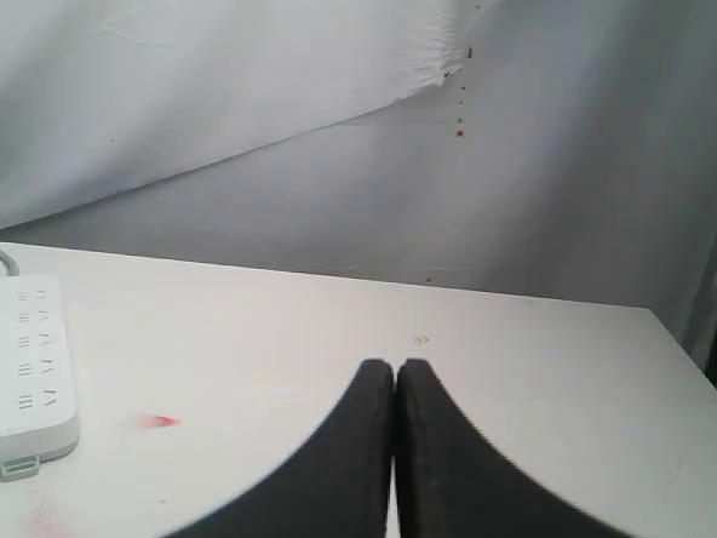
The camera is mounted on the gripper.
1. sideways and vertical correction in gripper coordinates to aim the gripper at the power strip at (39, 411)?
Left by 22.8 centimetres / down by 15.5 centimetres.
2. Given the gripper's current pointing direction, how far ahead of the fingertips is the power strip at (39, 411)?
Around 24.1 centimetres.
